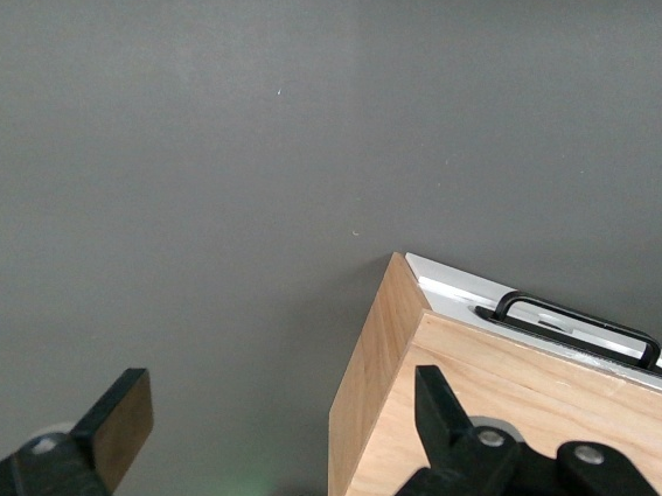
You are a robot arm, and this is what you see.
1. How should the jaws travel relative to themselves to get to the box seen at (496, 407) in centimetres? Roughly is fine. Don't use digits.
right by eighteen centimetres, down by twelve centimetres, forward by twenty-three centimetres
